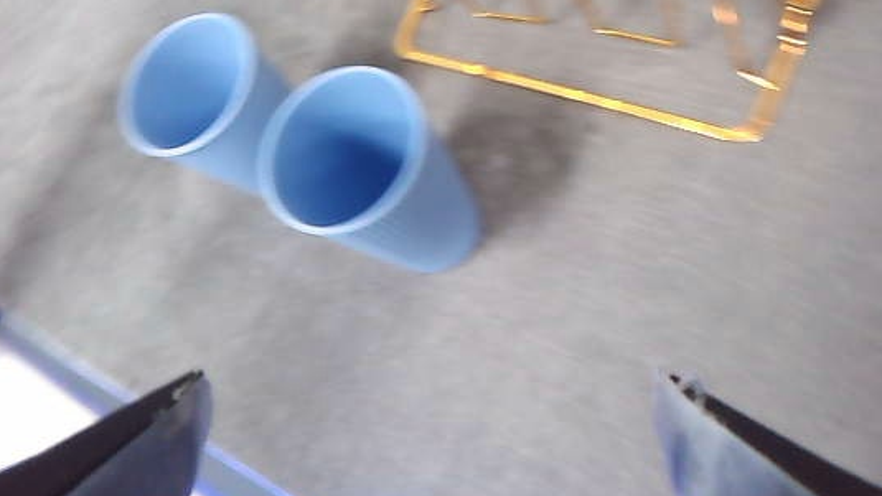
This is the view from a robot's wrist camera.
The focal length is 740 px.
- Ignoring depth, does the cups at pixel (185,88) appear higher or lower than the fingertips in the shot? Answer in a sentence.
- In the shot, the cups at pixel (185,88) appears higher than the fingertips.
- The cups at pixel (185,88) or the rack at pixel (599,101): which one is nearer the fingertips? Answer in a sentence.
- The fingertips lie closer to one of the cups at pixel (185,88) and the rack at pixel (599,101): the rack.
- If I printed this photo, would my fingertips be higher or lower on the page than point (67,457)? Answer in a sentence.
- The fingertips are higher in the photo.
